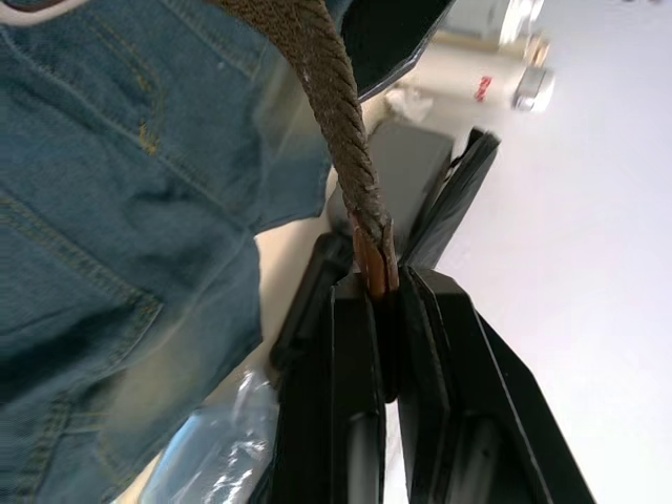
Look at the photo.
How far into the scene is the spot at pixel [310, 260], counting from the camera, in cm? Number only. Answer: 58.2
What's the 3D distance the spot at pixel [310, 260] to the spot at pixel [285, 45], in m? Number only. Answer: 0.497
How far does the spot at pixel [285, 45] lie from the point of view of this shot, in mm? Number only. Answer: 89
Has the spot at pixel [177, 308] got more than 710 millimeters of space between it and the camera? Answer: No.
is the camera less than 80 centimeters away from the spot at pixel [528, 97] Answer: Yes.
